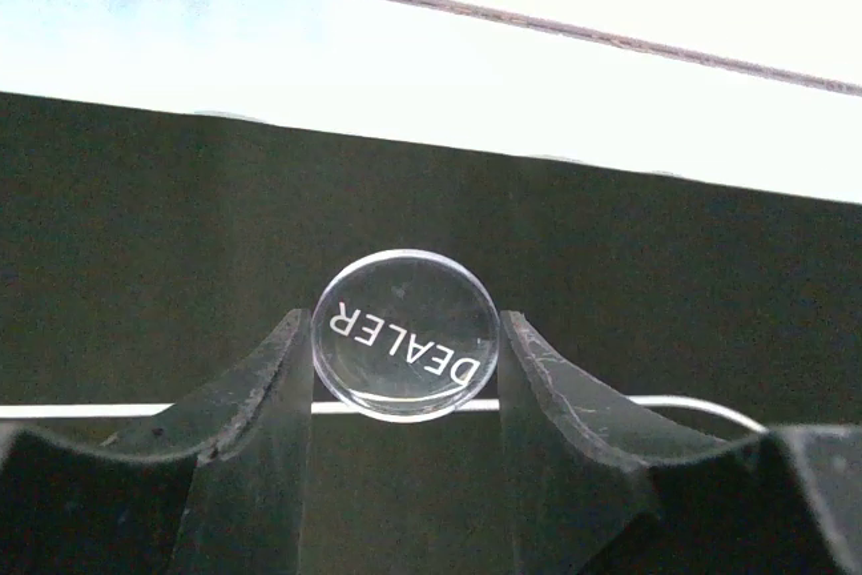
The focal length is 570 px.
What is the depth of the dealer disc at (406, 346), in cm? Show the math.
True size ≈ 4.4 cm
Edges: (406, 249), (406, 422)
Size in pixels = 422 - 249 = 173 px
Depth = focal length × true size / size in pixels = 570 × 4.4 / 173 = 14.5 cm
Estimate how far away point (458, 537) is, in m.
0.253
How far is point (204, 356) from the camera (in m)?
0.232
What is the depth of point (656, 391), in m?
0.297
